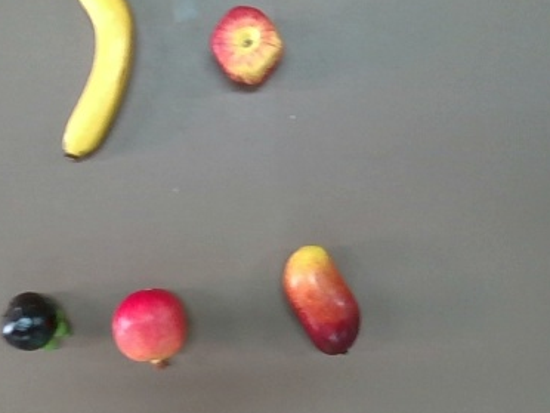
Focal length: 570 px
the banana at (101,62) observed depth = 22 inches
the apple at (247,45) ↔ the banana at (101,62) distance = 6 inches
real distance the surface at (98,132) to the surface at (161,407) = 13 inches
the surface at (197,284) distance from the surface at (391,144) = 10 inches
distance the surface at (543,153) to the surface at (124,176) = 18 inches
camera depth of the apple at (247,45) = 22 inches
